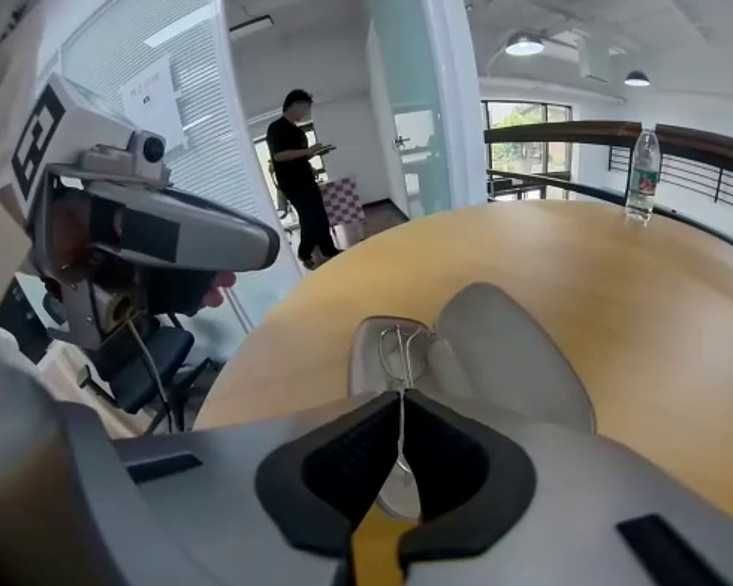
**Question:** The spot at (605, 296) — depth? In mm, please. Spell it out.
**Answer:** one hundred seventy-six millimetres

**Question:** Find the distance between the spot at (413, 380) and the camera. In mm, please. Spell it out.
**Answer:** one hundred eighty-one millimetres

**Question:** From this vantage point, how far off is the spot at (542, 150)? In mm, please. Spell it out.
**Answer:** three thousand five hundred fifty-six millimetres

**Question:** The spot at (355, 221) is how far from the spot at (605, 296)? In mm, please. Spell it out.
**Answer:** two thousand five hundred seventeen millimetres

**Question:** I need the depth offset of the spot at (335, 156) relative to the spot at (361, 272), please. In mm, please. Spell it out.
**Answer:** two thousand nine hundred eight millimetres

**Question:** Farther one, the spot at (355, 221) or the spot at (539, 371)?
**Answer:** the spot at (355, 221)

